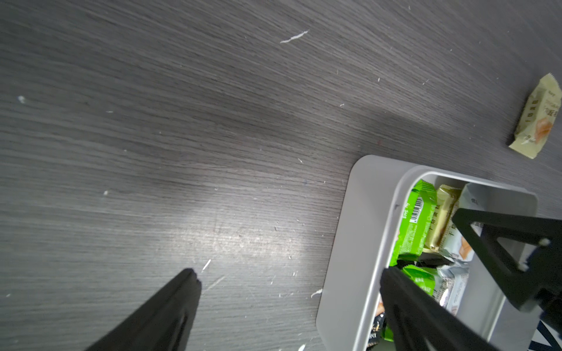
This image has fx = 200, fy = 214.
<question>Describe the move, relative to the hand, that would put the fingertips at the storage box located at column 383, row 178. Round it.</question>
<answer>Right by 0.07 meters, then up by 0.02 meters, then forward by 0.06 meters.</answer>
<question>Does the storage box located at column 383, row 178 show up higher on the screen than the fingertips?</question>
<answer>Yes.</answer>
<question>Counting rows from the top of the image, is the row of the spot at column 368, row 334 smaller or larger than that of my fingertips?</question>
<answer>Larger.</answer>
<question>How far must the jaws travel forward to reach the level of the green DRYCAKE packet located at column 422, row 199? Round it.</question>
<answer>0.10 meters.</answer>
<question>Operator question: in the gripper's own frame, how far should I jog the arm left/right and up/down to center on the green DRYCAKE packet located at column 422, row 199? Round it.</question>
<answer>Right by 0.14 meters, then down by 0.02 meters.</answer>
